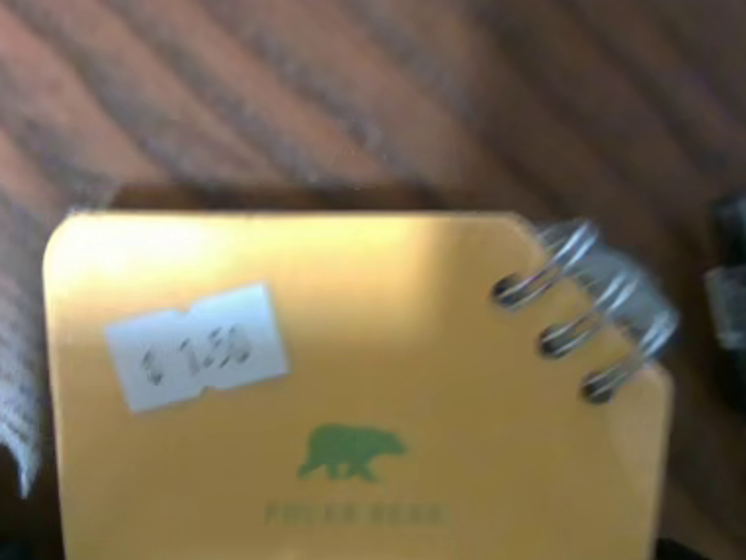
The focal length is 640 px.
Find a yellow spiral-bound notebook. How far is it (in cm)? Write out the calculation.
Pixel: (361, 453)
Edges: (59, 456), (662, 456)
Size in the image = 662 − 59 = 603 px
Physical size ≈ 8.0 cm
Depth = focal length × physical size / size in the image = 640 × 8.0 / 603 = 8.5 cm
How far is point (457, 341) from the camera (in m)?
0.08
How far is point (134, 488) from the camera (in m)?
0.08
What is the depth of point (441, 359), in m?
0.08
